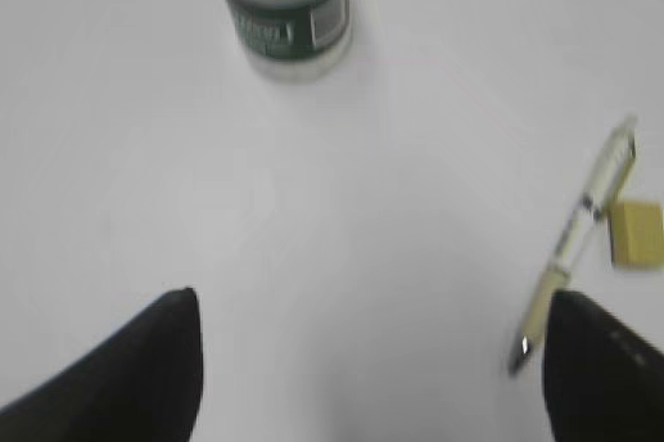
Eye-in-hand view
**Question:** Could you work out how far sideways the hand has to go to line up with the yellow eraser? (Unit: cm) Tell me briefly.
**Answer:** For the yellow eraser: 12.5 cm right.

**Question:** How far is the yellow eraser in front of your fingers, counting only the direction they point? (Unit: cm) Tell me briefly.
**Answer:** Something like 16.2 cm.

